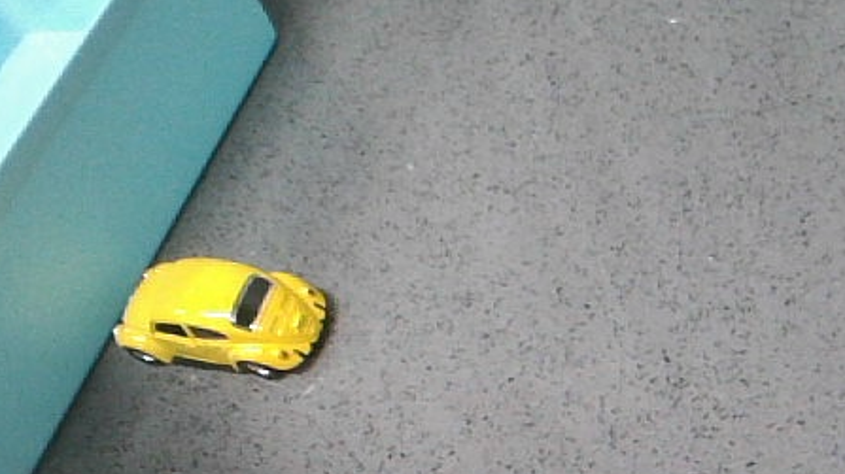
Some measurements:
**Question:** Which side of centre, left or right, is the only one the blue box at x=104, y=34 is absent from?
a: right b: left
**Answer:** a

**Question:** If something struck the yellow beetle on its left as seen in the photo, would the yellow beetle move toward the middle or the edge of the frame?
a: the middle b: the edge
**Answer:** a

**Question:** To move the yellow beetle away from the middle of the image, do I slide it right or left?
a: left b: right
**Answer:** a

